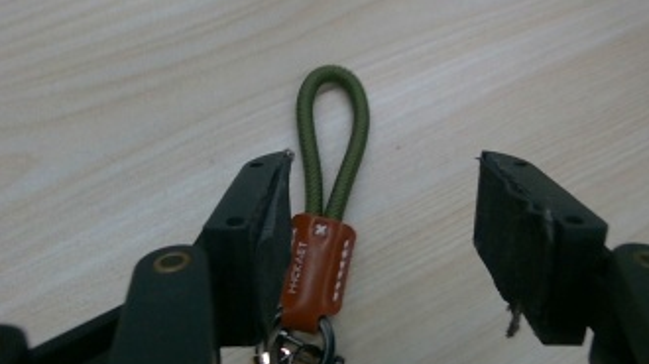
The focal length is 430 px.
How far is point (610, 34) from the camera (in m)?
0.208
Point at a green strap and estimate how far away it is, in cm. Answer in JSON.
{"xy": [331, 73], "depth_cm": 17.8}
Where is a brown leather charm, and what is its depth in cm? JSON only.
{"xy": [323, 235], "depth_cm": 15.3}
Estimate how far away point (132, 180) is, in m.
0.164
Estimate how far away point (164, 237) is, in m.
0.159
